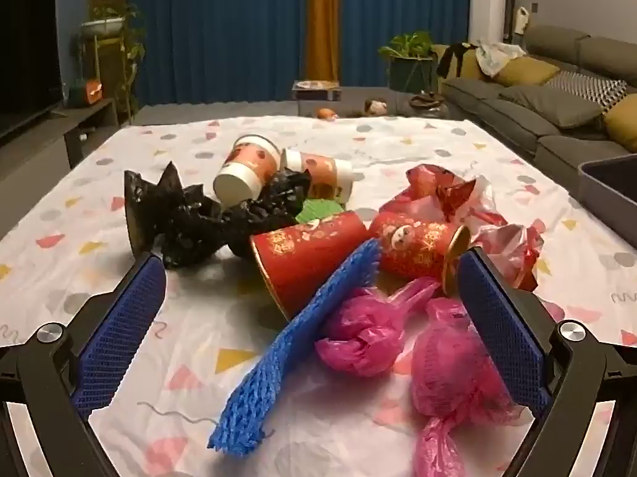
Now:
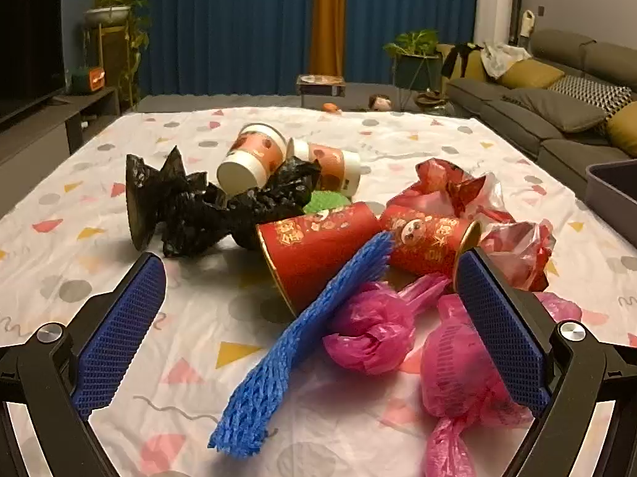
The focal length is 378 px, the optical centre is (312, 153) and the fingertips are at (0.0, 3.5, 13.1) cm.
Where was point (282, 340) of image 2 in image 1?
[275, 345]
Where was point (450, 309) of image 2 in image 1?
[437, 311]
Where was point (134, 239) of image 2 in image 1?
[134, 252]
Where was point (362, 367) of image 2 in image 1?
[353, 369]
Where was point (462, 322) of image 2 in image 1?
[448, 324]
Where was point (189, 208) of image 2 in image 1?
[186, 221]
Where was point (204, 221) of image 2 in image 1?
[200, 233]
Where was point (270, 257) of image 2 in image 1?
[263, 266]
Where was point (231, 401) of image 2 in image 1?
[228, 404]
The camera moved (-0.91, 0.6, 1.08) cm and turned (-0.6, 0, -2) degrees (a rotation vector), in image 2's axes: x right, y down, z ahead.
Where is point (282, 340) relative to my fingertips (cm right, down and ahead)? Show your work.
Same point in image 1: (275, 345)
Lens distortion: too large to triangulate
Estimated depth ≈ 19.3 cm
Right of the camera ≈ -1.7 cm
Down from the camera ≈ 10.5 cm
From the fingertips = (right, down, depth) − fingertips = (-1.7, 10.5, 19.3) − (0.0, 3.5, 13.1) = (-1.7, 7.0, 6.2) cm
Between the fingers? no
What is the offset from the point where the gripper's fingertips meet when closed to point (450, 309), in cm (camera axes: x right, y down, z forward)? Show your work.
Same point in image 1: (437, 311)
Lens distortion: too large to triangulate
Estimated depth ≈ 22.6 cm
Right of the camera ≈ 9.3 cm
Down from the camera ≈ 10.4 cm
From the fingertips = (right, down, depth) − fingertips = (9.3, 10.4, 22.6) − (0.0, 3.5, 13.1) = (9.3, 6.9, 9.5) cm
Between the fingers? no
